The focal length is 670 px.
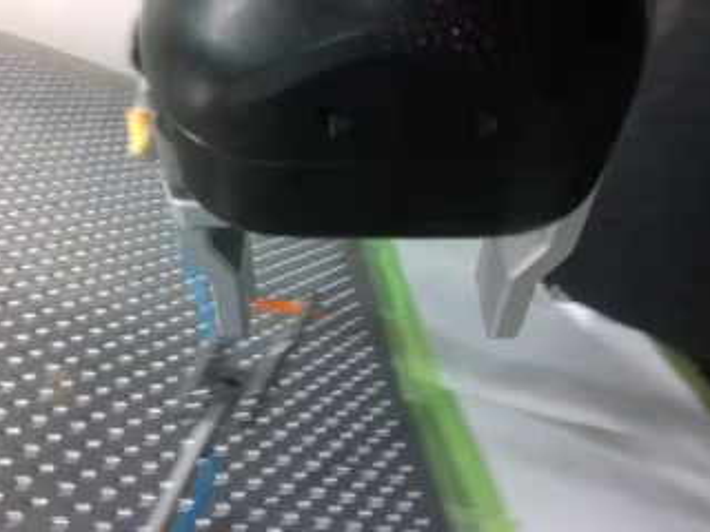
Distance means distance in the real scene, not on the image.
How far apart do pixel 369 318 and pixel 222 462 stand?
230mm

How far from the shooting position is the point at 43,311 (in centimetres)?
41.2

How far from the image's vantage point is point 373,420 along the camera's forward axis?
0.47 m

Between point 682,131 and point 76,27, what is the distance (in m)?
0.71

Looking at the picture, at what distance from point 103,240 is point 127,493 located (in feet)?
0.74

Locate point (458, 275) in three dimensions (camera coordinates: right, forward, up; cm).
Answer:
(11.4, 75.3, -1.1)

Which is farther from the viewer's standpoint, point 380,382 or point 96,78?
point 96,78

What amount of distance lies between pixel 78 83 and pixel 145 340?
40.9 centimetres

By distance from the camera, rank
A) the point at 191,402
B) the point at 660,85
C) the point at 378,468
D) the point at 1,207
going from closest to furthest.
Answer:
the point at 191,402 < the point at 378,468 < the point at 1,207 < the point at 660,85

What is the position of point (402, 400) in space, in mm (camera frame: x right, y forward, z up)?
(36, 502, -100)

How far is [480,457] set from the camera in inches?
19.22

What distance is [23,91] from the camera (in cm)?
64.3

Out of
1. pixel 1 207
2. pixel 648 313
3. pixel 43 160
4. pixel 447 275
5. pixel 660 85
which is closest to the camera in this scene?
pixel 1 207

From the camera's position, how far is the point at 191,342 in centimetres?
44.8

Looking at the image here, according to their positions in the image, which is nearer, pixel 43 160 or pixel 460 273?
pixel 43 160

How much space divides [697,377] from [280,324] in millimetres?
568

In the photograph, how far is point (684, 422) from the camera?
705mm

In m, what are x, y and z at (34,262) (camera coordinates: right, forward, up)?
(-0.216, 0.445, 0.002)

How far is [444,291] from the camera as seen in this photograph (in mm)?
702

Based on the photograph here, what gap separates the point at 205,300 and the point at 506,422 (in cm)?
25.8

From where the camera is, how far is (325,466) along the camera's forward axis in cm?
40.9

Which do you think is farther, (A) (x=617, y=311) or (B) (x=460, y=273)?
(A) (x=617, y=311)

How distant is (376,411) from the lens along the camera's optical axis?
477 mm
